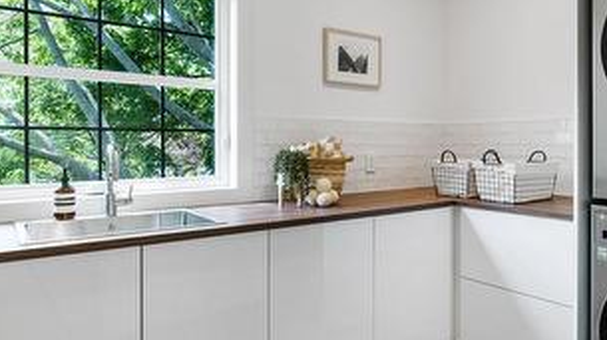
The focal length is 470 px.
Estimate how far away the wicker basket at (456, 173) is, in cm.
256.4
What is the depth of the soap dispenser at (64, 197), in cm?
178.2
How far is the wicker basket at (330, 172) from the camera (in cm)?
238.9
